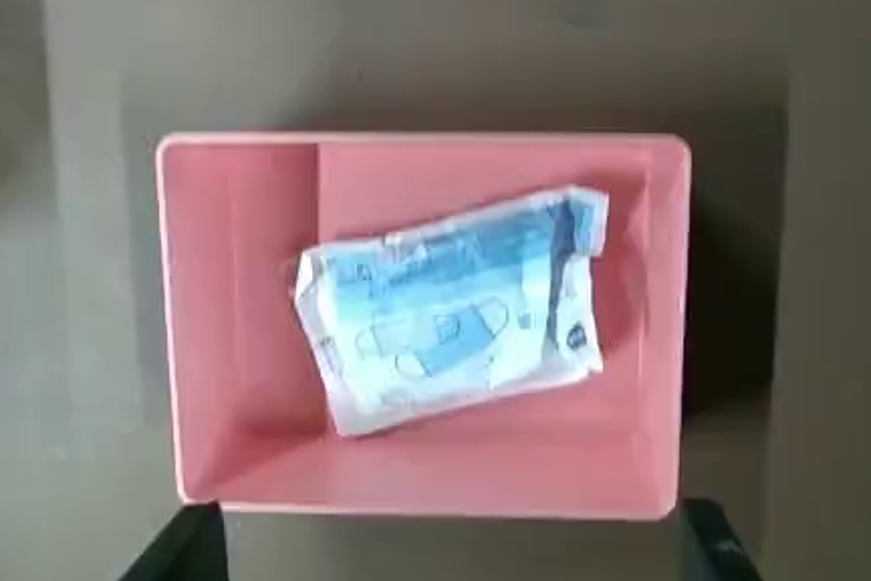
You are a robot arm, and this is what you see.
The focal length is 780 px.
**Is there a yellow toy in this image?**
No

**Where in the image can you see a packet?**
(448,311)

